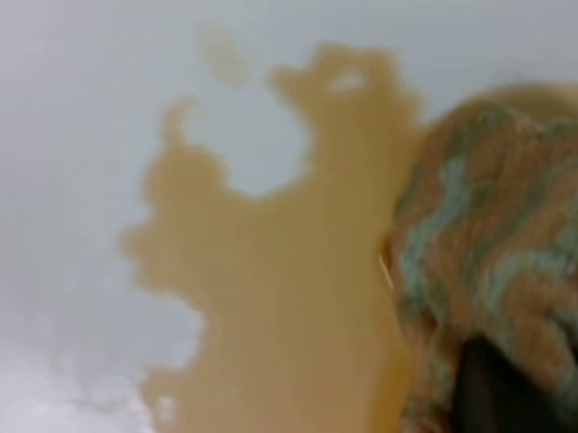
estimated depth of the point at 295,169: 13.3 cm.
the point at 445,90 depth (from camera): 12.9 cm.
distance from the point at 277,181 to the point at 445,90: 4.2 cm.
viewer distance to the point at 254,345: 12.7 cm.
